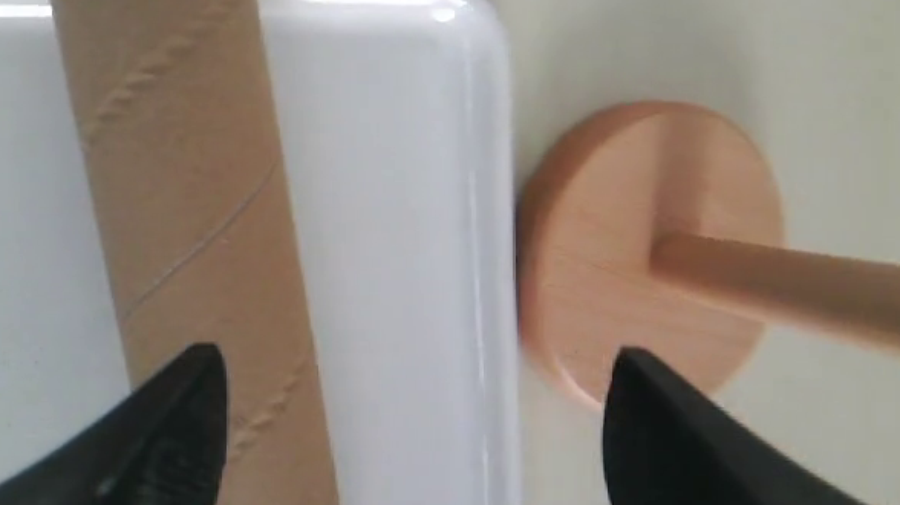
depth of the brown tube near column 159, row 23 = 17.8 centimetres
the brown tube near column 159, row 23 horizontal side vs hand = left
up-down alignment to the brown tube near column 159, row 23, tool frame = 4.9 centimetres up
